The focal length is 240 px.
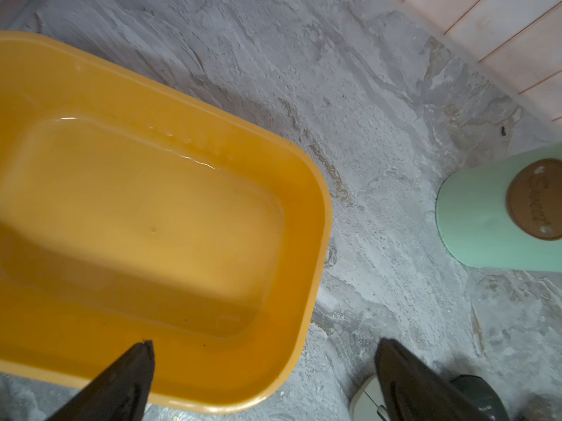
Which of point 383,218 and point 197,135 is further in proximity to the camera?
point 383,218

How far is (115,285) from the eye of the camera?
176 millimetres

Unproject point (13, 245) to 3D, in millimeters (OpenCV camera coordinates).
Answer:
(-199, 24, 160)

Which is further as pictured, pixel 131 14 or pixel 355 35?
pixel 355 35

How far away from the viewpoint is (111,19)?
19.9cm

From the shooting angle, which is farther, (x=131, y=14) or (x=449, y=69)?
(x=449, y=69)

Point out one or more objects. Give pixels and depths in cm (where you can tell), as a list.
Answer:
- bare table (389, 218): 25.3 cm
- yellow storage box (298, 255)
- green cup (480, 225): 21.7 cm

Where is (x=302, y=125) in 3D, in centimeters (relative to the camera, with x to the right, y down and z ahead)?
(2.0, -7.9, 23.9)

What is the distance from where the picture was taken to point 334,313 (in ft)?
0.731

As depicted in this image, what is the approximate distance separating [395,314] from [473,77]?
0.290 metres

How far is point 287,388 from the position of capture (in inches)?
7.96

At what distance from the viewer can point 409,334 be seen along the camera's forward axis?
0.243 metres

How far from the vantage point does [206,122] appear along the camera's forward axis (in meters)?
0.166

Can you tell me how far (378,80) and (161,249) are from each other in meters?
0.276

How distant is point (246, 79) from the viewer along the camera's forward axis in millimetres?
228

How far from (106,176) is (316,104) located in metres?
0.203

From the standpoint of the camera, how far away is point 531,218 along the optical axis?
18.2cm

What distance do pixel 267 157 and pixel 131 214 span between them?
4.71 inches
